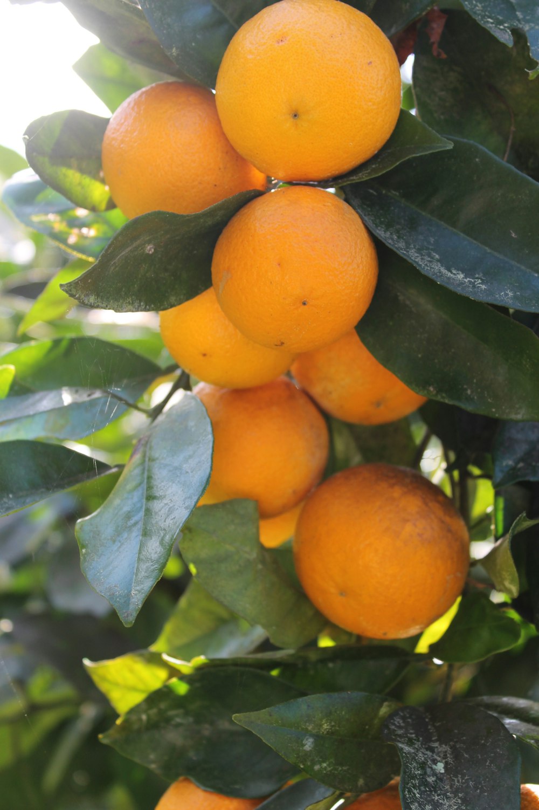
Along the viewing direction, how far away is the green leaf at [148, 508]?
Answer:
Approx. 0.422 m.
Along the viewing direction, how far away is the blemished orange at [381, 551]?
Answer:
Approx. 0.490 m.
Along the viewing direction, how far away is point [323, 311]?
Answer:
Approx. 0.444 m.
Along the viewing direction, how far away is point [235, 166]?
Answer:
Approx. 0.475 m.
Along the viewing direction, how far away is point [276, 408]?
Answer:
Approx. 0.527 m.
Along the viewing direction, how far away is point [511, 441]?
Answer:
Approx. 0.490 m.
